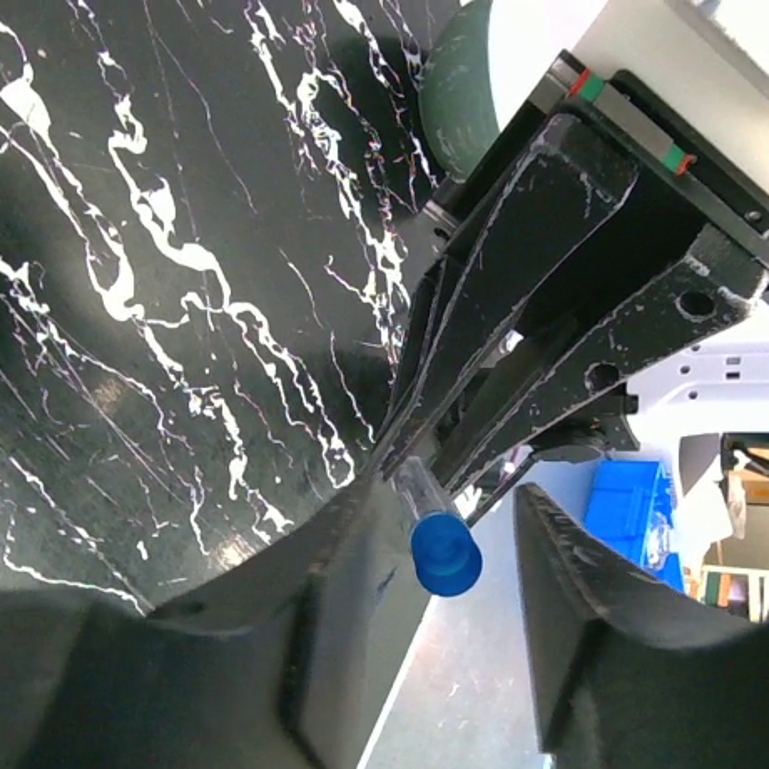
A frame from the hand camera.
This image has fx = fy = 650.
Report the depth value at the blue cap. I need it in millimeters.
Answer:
Its depth is about 124 millimeters.
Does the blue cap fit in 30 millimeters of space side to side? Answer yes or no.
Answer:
Yes
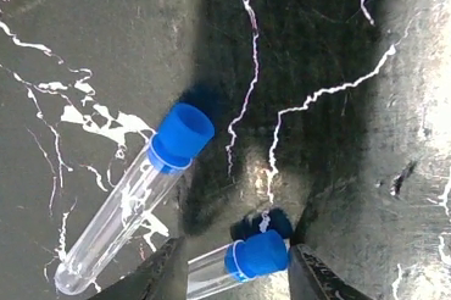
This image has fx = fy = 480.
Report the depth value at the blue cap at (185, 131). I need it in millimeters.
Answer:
Its depth is about 123 millimeters.
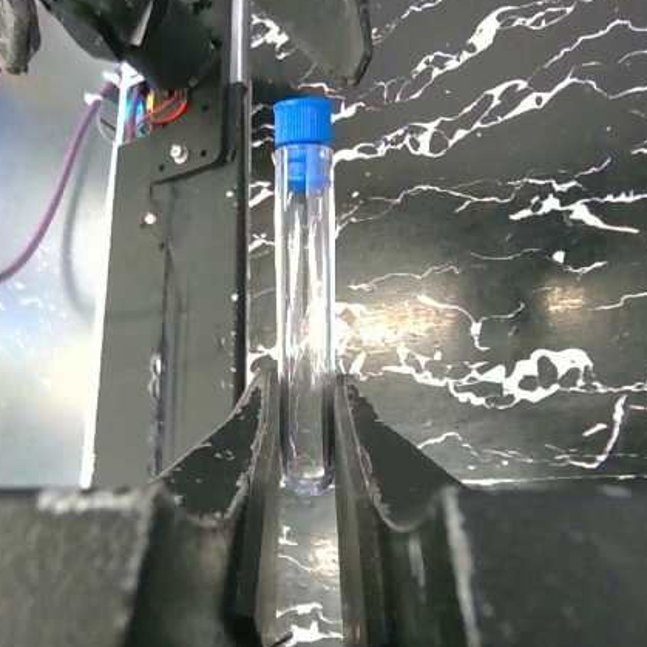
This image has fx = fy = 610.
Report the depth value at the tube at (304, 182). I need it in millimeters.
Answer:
Its depth is about 127 millimeters.
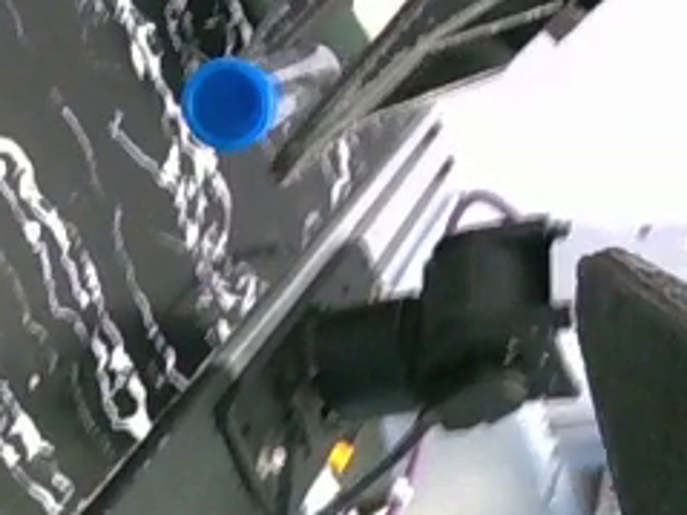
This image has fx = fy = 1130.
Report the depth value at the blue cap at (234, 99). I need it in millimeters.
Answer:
Its depth is about 164 millimeters.
